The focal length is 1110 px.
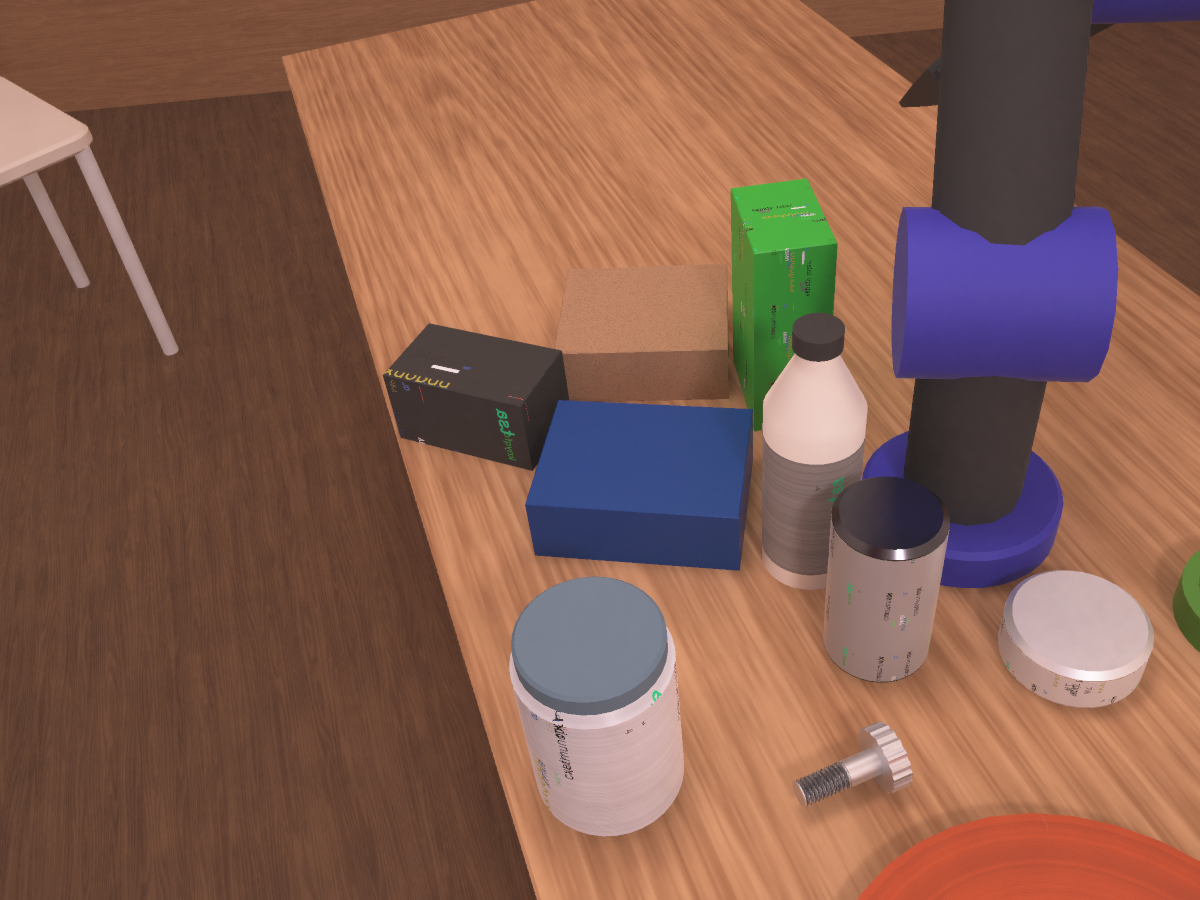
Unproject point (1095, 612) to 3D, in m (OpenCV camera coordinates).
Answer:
(0.301, 0.099, 0.675)

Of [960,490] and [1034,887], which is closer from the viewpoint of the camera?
[1034,887]

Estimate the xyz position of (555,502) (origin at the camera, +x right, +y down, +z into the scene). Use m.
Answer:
(-0.030, 0.036, 0.761)

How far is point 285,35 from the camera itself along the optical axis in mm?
2910

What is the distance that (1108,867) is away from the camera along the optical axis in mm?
582

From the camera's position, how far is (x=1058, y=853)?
590 mm

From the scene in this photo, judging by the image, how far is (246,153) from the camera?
275.9 cm

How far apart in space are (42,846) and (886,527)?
1.240 metres

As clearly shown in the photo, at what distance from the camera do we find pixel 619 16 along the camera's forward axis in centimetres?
151.3

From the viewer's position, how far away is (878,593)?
0.633 meters

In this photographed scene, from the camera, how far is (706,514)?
29.12 inches

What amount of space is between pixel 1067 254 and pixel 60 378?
6.549 ft

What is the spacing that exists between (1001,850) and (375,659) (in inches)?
43.58

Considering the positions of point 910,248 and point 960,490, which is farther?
point 960,490

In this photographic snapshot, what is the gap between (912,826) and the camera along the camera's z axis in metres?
0.622

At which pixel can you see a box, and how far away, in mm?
[477, 394], 834 mm

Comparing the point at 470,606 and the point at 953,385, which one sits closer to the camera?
the point at 953,385

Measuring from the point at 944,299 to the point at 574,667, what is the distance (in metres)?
0.286
